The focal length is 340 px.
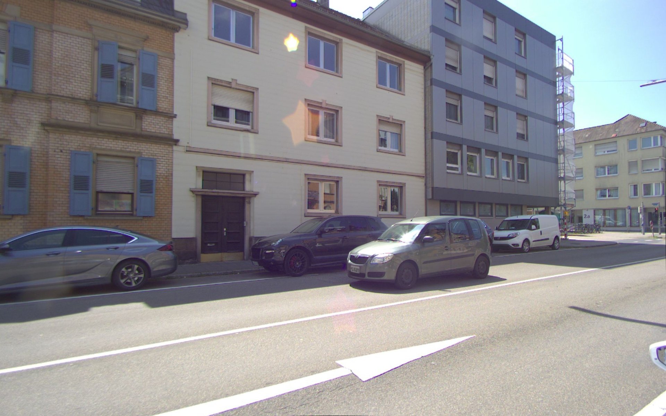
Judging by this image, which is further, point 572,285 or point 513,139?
point 513,139

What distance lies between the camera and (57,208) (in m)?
9.82

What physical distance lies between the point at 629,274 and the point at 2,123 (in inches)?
682

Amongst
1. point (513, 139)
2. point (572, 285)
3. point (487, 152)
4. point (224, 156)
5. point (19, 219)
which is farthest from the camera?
point (513, 139)

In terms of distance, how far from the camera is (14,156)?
9389mm

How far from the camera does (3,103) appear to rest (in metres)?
9.36

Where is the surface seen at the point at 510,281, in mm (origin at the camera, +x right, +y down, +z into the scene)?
(4027, 1563, 7845)

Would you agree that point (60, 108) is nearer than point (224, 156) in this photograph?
Yes

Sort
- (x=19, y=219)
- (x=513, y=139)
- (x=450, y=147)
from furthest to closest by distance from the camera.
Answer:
(x=513, y=139), (x=450, y=147), (x=19, y=219)

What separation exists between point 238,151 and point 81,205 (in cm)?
507

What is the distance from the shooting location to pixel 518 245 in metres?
16.3

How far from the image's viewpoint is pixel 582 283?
7.71 m

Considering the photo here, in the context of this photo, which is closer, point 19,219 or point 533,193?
point 19,219

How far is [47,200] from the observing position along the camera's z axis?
9.71 meters

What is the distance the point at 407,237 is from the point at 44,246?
302 inches

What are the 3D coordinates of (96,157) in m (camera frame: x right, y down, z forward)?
(-7.34, -1.56, 10.49)

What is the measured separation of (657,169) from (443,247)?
5080 centimetres

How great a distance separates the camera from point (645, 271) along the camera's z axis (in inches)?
368

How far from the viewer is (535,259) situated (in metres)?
12.6

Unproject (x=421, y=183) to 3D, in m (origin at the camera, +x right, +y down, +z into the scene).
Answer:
(4.57, -1.38, 18.06)

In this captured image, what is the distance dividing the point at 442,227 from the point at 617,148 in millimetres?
51084

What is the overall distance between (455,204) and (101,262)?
1719cm

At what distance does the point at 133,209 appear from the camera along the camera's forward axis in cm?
1083
